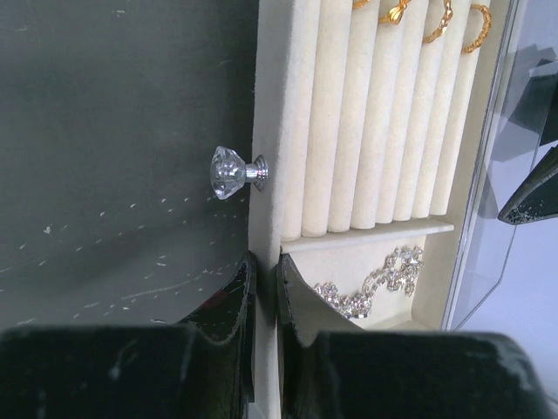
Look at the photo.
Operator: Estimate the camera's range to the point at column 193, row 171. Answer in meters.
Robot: Approximately 0.180m
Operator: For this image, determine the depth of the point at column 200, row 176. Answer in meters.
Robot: Approximately 0.183m
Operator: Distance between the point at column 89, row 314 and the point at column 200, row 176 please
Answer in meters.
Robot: Approximately 0.086m
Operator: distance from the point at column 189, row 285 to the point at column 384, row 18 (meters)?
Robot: Approximately 0.174m
